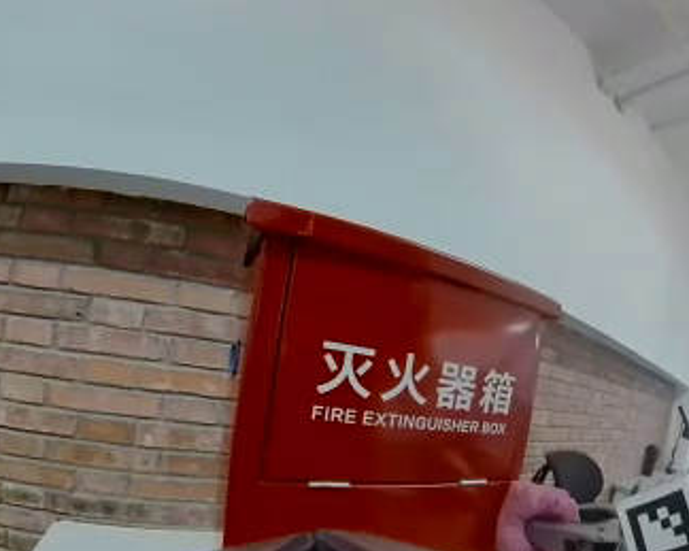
the folded pink cloth at (532,509) z-depth (meters) = 0.260
the folded pink cloth at (532,509) ↔ the red fire extinguisher box at (383,398) distance (meters) = 0.220
the surface at (471,318)–the surface at (320,132) distance (meters) = 0.490
distant one of the red fire extinguisher box at (383,398), the surface at (320,132) = surface at (320,132)
depth reading for the surface at (122,118) (meters) = 0.492
